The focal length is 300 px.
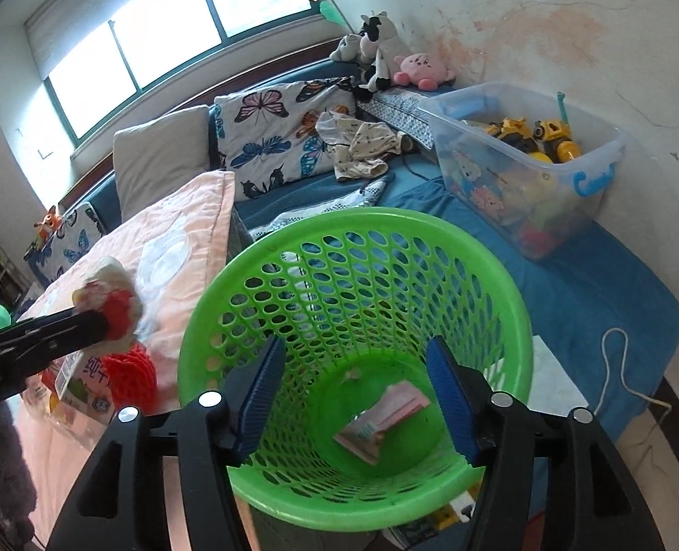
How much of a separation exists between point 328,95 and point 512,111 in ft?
2.310

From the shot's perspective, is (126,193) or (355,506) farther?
(126,193)

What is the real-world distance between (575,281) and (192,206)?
2.373 ft

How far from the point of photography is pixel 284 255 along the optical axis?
30.6cm

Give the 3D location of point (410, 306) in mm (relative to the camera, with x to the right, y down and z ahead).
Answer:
(82, 37, 338)

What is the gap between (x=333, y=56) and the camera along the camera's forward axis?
1.044 m

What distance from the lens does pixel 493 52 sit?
56.7 cm

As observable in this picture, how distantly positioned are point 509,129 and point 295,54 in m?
1.299

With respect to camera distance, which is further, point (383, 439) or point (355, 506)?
point (383, 439)

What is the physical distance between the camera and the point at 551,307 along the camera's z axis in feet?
1.446

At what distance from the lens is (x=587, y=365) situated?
1.137 ft

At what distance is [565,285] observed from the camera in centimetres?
45.2

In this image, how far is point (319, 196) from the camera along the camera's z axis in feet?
2.962

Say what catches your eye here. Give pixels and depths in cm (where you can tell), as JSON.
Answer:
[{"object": "green basket", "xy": [353, 512], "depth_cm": 11.9}, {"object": "pink packet", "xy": [381, 416], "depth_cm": 35.1}, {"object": "blue mattress", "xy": [593, 292], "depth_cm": 41.7}, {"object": "clear toy bin", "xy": [530, 167]}, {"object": "white cord", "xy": [623, 363]}]

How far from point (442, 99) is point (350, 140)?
408 mm

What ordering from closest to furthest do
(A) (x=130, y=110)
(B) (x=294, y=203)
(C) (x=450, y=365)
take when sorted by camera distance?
(C) (x=450, y=365) → (B) (x=294, y=203) → (A) (x=130, y=110)

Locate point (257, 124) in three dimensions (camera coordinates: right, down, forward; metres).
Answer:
(-0.329, -0.584, 1.018)

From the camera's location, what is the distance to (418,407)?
348 mm
